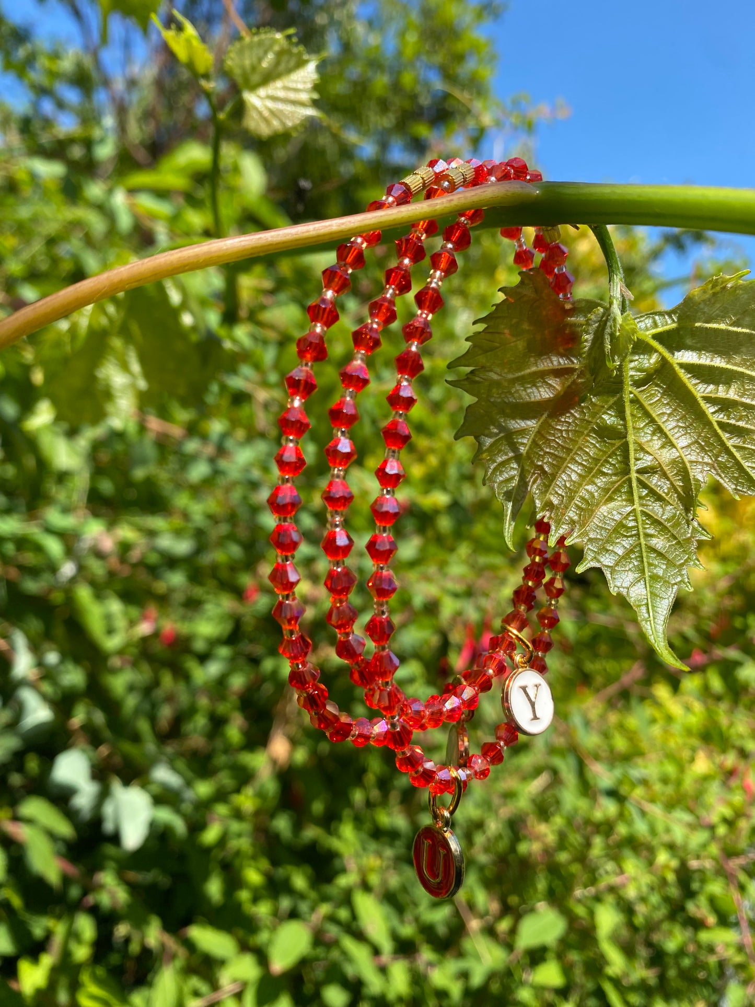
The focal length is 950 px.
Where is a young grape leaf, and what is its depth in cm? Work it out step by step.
Pixel: (273, 81)
Endpoints: (257, 30), (287, 130)
Apparent span = √((287 - 257)² + (130 - 30)²) = 104 px
Physical span ≈ 2.6 cm
Distance from the camera = focal length · physical span / apparent span = 950 · 2.6 / 104 = 23.8 cm
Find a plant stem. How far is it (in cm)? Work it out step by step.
Pixel: (611, 266)
Endpoints: (600, 223), (623, 312)
Apparent span = √((623 - 600)² + (312 - 223)²) = 92 px
Physical span ≈ 1.5 cm
Distance from the camera = focal length · physical span / apparent span = 950 · 1.5 / 92 = 15.5 cm
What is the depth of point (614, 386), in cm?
16.3
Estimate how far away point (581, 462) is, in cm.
16.6
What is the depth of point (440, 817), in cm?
18.0
